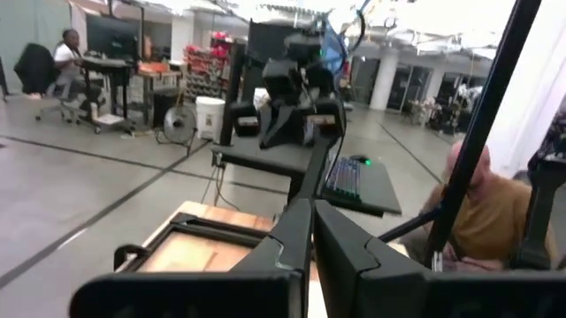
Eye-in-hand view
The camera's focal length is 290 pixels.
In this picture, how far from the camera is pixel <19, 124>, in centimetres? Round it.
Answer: 332 centimetres.
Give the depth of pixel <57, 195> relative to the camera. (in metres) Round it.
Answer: 2.22 metres.
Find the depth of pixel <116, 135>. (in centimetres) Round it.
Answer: 346 centimetres.
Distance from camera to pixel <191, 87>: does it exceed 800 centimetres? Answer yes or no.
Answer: No.
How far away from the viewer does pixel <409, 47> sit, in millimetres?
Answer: 4039 millimetres.
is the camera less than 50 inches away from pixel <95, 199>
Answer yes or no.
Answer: No.
